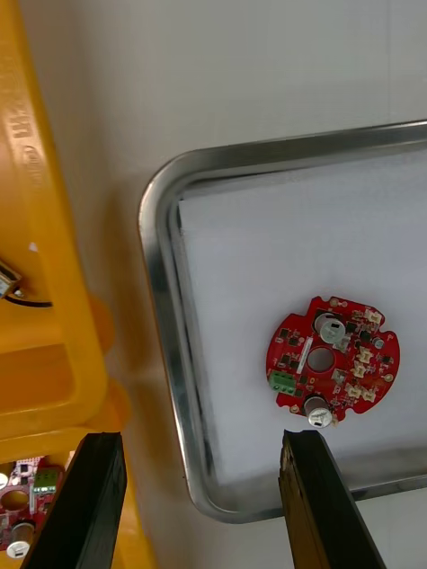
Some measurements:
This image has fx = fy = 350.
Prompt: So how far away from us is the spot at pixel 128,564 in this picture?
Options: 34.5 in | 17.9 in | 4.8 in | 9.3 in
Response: 9.3 in

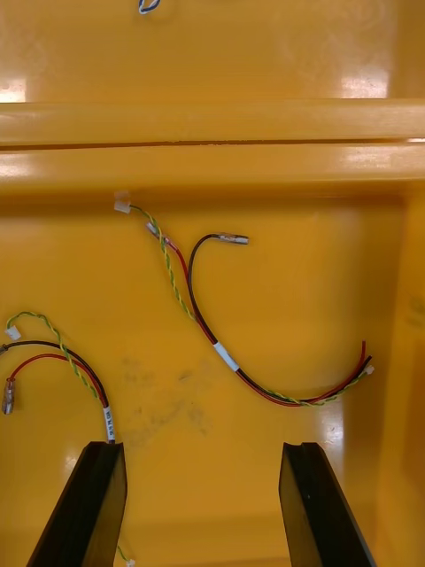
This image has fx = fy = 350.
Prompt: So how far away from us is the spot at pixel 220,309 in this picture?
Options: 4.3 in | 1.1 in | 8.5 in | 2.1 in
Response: 8.5 in

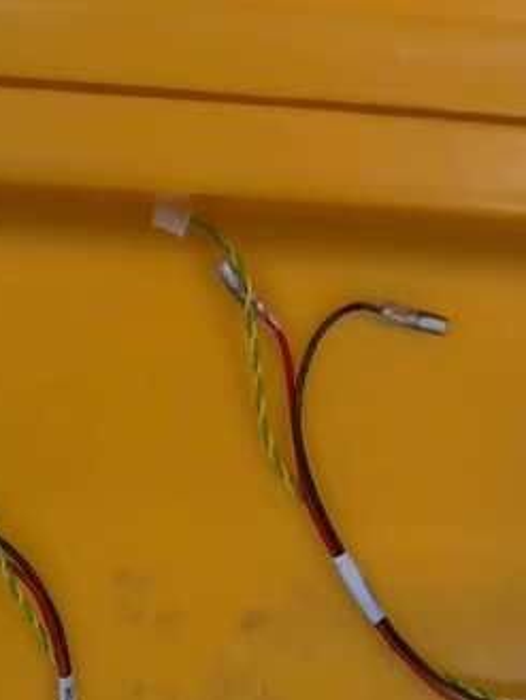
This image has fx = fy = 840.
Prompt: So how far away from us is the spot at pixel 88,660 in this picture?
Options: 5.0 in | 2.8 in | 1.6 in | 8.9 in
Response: 8.9 in

